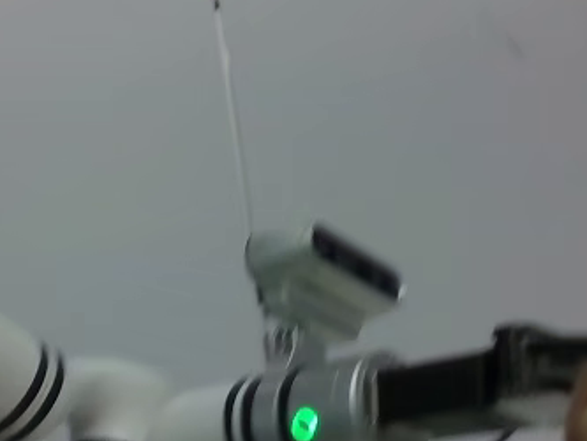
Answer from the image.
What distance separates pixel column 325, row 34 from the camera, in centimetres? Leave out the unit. 88.2
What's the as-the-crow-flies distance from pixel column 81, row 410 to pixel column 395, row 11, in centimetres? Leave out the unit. 45.7
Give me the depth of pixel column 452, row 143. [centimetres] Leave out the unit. 88.8
